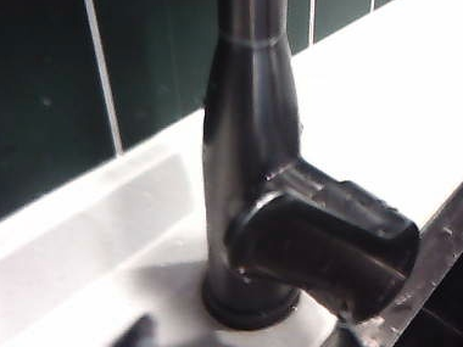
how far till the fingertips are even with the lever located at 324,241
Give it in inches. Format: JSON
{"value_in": 1.8}
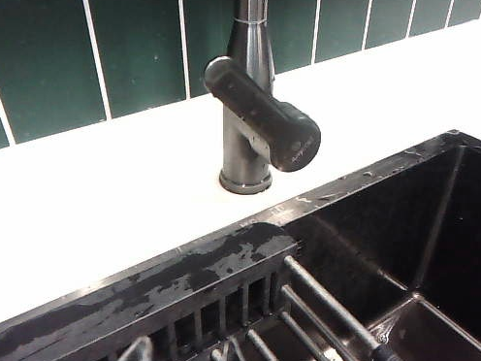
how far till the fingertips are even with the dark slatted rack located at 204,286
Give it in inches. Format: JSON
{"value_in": 6.1}
